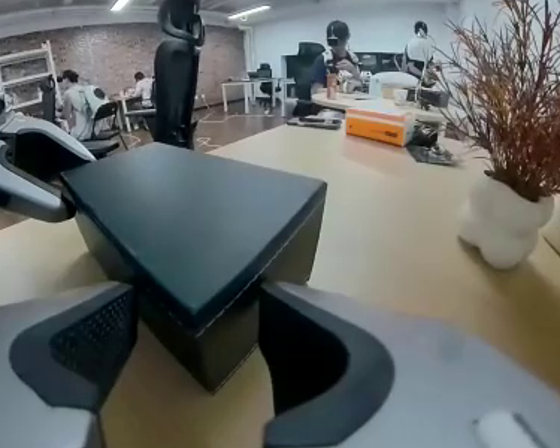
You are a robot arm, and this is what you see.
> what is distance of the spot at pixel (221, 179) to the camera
Looks like 0.12 meters.
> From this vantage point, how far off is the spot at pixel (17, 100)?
I'd say 1.60 meters.
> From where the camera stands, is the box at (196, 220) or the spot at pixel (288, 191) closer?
Pretty sure it's the box at (196, 220).
